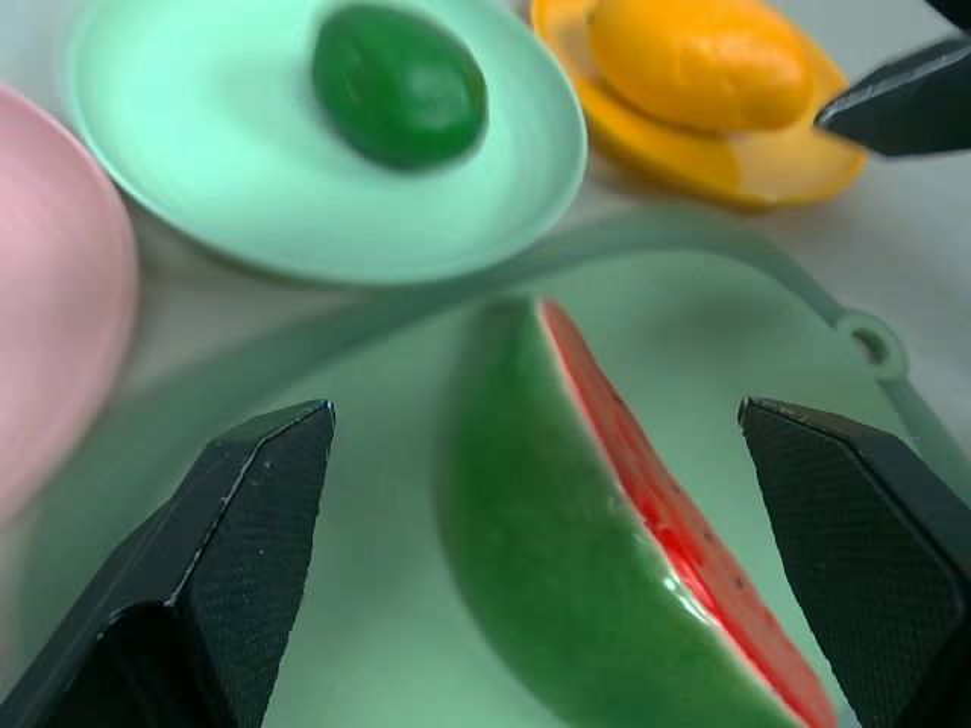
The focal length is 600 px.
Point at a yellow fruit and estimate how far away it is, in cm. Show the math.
Position in the image: (703, 64)
Opposite edges: (598, 65), (809, 65)
Size in the image = 809 - 598 = 211 px
Physical size ≈ 9.6 cm
Depth = focal length * physical size / size in the image = 600 * 9.6 / 211 = 27.3 cm
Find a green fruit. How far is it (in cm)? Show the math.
Position in the image: (399, 87)
Opposite edges: (313, 63), (486, 117)
Size in the image = sqrt((486 - 313)^2 + (117 - 63)^2) = 181 px
Physical size ≈ 6.8 cm
Depth = focal length * physical size / size in the image = 600 * 6.8 / 181 = 22.5 cm
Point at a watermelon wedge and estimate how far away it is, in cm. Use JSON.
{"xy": [601, 584], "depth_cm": 13.7}
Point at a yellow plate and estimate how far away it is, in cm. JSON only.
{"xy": [733, 167], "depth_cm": 28.6}
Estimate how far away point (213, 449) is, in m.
0.07
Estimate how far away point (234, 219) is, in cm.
20.1
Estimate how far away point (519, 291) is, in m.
0.22
